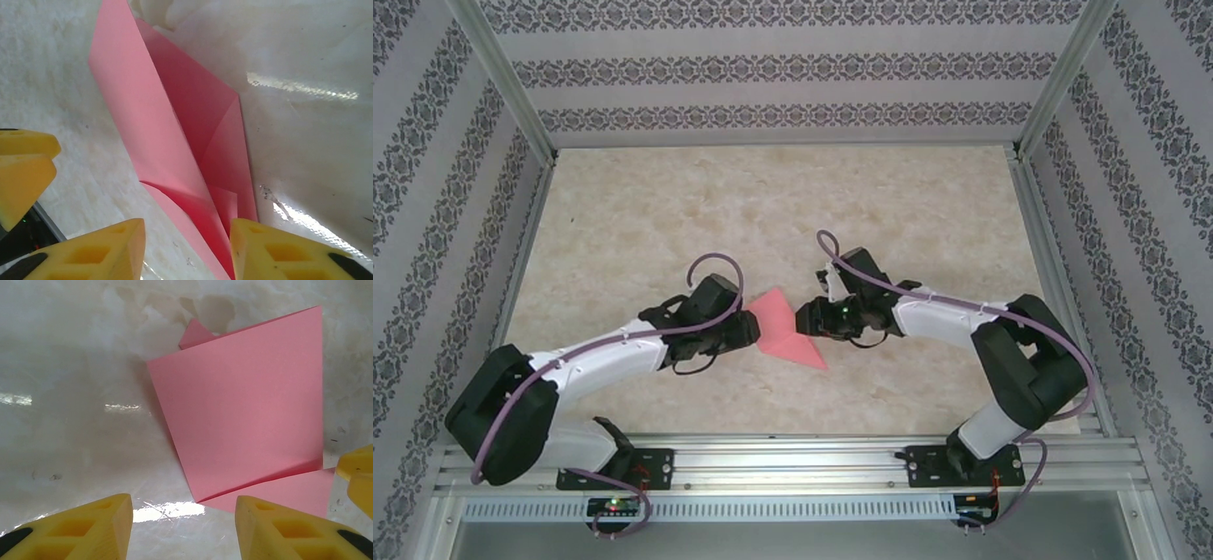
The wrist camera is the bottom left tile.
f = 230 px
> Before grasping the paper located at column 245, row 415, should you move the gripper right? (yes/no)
yes
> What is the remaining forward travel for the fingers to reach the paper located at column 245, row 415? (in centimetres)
6
